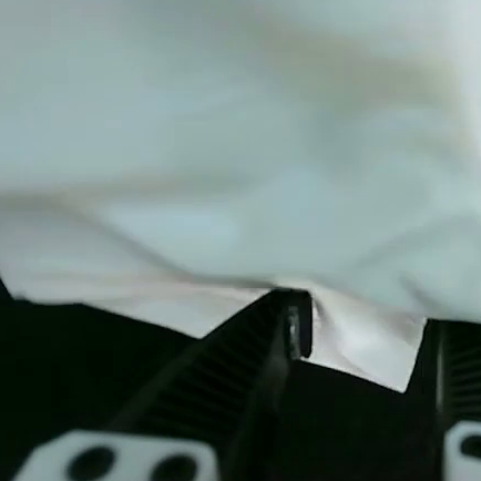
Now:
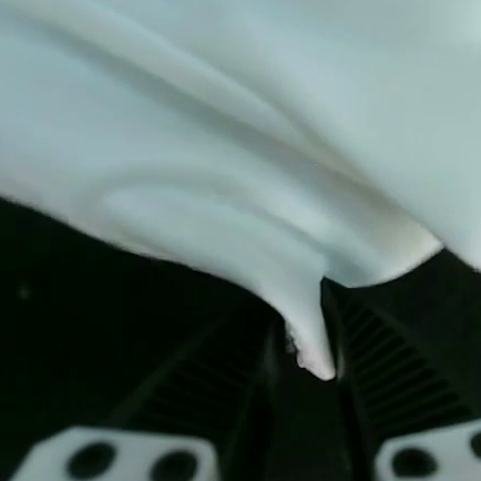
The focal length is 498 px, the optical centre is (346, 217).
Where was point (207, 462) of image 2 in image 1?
on the gripper
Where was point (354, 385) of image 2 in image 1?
on the gripper
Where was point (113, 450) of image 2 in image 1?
on the gripper
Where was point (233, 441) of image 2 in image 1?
on the gripper
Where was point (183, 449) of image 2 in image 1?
on the gripper
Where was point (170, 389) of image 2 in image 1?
on the gripper
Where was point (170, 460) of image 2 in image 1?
on the gripper
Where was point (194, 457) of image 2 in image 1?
on the gripper
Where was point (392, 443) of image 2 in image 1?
on the gripper
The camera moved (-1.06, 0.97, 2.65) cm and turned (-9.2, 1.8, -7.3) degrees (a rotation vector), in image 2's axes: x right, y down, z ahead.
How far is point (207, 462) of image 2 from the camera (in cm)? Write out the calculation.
In image 1: it moves with the camera, so can't triangulate
Estimated depth ~ 8.4 cm
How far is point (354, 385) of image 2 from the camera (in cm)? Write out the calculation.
In image 1: it moves with the camera, so can't triangulate
Estimated depth ~ 10.8 cm
